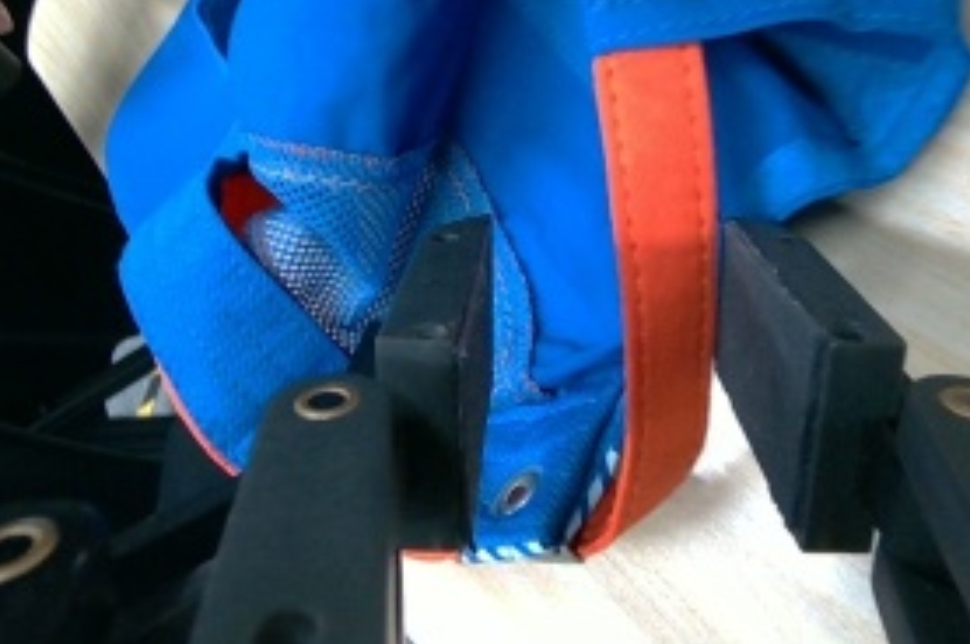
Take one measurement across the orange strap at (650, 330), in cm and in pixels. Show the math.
True span ≈ 6.7 cm
Opposite edges: (642, 515), (663, 46)
Apparent span = √((663 - 642)² + (515 - 46)²) = 469 px
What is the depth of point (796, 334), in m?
0.072
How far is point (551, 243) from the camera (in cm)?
14.0
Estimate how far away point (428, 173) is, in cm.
15.4
